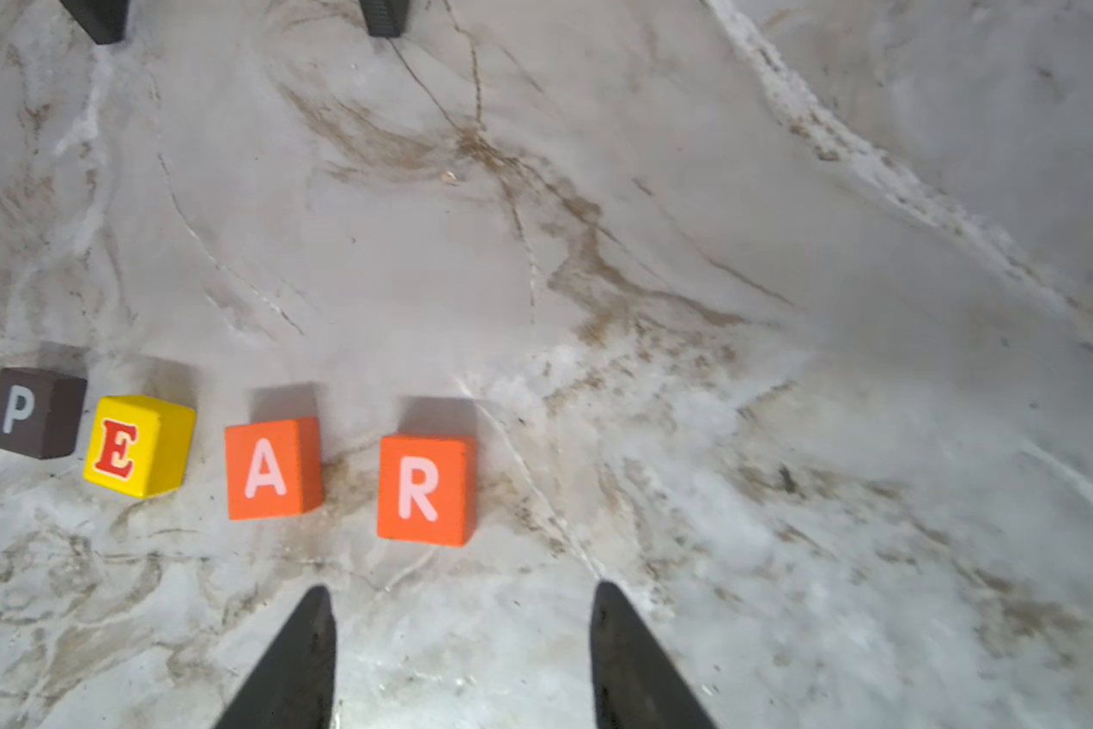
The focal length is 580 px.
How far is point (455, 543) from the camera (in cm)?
17.7
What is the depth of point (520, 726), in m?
0.18
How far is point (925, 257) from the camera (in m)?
0.17
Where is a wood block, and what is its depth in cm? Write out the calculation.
Location: (271, 452)
Endpoints: (226, 471), (320, 465)
Size in pixels = sqrt((320 - 226)**2 + (471 - 465)**2) = 94 px
Physical size ~ 3.2 cm
Distance from the camera = focal length * physical size / size in pixels = 580 * 3.2 / 94 = 19.7 cm
